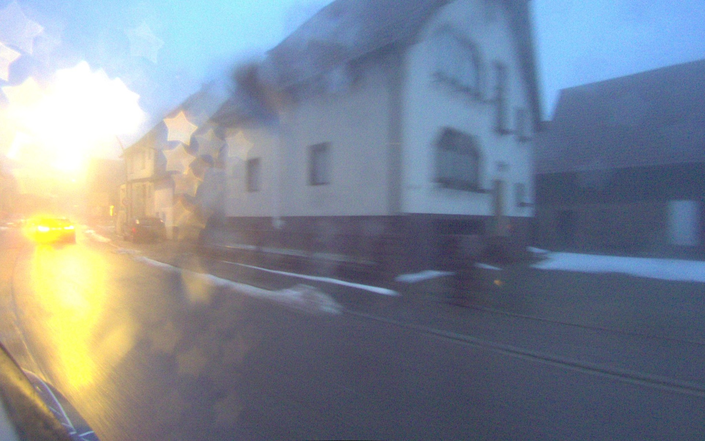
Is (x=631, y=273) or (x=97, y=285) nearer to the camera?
(x=97, y=285)

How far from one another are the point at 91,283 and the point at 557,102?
10303mm

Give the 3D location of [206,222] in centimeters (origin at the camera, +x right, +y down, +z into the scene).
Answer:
(-726, 16, 1888)

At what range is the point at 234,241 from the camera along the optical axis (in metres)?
14.7

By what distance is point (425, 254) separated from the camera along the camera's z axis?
9494 mm

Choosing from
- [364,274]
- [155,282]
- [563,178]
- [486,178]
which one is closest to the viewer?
[364,274]

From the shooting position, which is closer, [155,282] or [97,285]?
[97,285]

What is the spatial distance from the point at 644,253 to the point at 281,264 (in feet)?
49.9

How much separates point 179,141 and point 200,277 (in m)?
20.0

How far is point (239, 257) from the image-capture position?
37.8ft

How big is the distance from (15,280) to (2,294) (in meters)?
2.13

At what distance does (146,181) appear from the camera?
25217 millimetres

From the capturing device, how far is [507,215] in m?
13.4

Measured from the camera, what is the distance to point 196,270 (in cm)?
1053

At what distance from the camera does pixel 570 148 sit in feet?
58.6

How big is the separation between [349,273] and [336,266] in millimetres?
383

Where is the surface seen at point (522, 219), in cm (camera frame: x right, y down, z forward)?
(703, 2, 1466)

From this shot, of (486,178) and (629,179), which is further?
(629,179)

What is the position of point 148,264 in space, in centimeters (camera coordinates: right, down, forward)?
(-679, 149, 1253)

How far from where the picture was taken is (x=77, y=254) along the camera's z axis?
53.4 feet

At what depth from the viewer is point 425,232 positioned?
954 centimetres

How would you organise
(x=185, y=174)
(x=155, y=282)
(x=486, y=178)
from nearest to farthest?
(x=155, y=282)
(x=486, y=178)
(x=185, y=174)

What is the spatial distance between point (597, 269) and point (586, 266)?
512 millimetres
